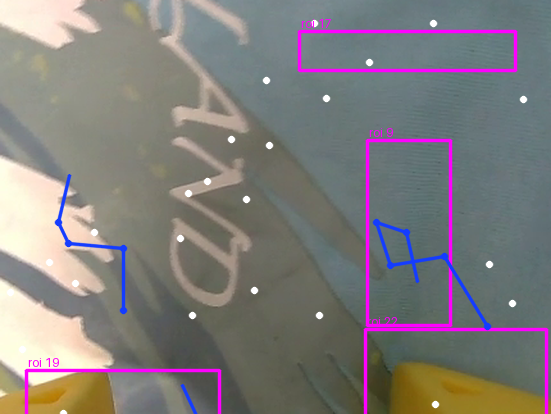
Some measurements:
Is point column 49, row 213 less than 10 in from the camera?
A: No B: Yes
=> B
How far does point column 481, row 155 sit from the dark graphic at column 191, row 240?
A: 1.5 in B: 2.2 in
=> B
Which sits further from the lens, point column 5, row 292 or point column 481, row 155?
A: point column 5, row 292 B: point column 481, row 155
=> A
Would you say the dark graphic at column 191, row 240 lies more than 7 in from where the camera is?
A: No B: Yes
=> A
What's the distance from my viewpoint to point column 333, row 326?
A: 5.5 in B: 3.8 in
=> B
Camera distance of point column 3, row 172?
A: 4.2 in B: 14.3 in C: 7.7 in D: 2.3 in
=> A
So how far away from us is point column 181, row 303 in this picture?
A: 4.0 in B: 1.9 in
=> A
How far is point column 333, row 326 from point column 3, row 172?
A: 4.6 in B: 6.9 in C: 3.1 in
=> C
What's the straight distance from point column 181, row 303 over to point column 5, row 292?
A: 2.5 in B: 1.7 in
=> B
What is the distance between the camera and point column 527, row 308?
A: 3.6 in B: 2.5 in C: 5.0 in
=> A
